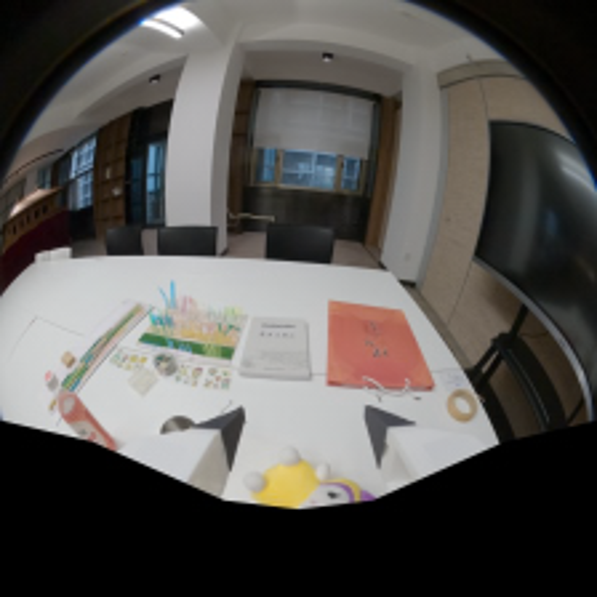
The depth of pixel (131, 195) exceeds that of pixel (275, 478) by 3.88 m.
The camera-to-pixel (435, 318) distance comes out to 2.23 m.
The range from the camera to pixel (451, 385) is 0.53 m.
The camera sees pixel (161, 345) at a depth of 0.57 m.
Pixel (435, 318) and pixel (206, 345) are 2.40 m apart.
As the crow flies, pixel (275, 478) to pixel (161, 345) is 0.49 m.
